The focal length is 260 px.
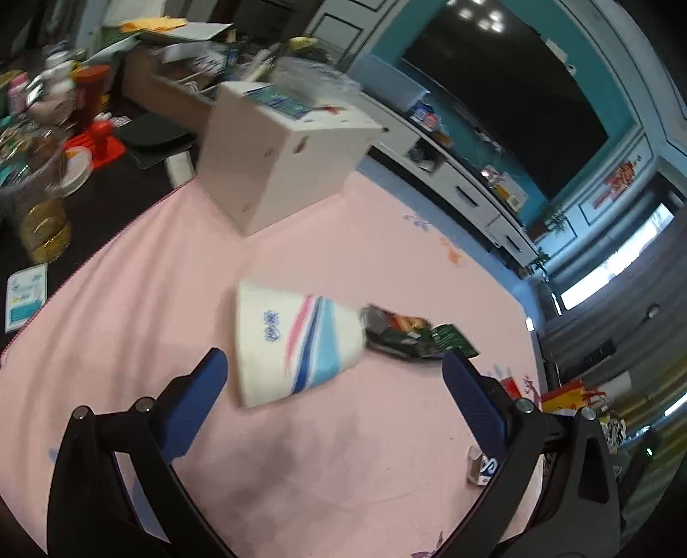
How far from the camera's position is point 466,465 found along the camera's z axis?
211 mm

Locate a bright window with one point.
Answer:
(609, 274)

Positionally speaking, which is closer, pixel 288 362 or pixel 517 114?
pixel 288 362

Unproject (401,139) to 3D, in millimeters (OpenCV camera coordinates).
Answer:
(451, -906, 1534)

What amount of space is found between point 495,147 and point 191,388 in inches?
88.32

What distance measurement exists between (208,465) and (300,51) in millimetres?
2024

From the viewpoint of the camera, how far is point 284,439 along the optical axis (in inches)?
6.20

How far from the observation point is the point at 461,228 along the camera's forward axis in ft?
5.975

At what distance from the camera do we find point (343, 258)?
0.294 m

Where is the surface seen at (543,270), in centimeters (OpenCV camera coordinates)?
(219.3, -6.6, 211.2)

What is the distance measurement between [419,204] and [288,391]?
5.488 ft

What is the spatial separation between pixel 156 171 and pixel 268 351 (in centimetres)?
23.0

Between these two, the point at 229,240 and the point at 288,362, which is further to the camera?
the point at 229,240

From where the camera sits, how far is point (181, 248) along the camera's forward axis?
19.7cm

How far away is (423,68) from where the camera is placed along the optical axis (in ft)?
4.342

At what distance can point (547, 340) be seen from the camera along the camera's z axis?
1.752 metres

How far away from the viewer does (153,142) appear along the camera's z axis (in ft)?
0.697

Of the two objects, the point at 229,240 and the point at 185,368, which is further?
the point at 229,240
